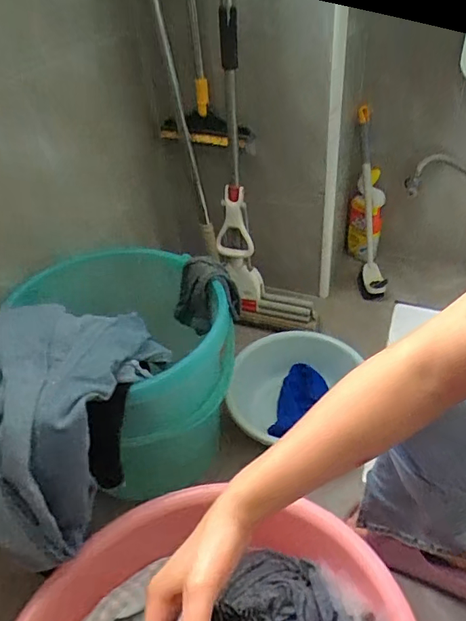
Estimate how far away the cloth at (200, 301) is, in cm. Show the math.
Edge pixels: (202, 256), (202, 335)
Physical size ≈ 13.5 cm
Size in pixels = 335 − 256 = 79 px
Focal length ≈ 480 px
Distance = focal length × physical size ÷ size in pixels = 480 × 13.5 ÷ 79 = 82.0 cm
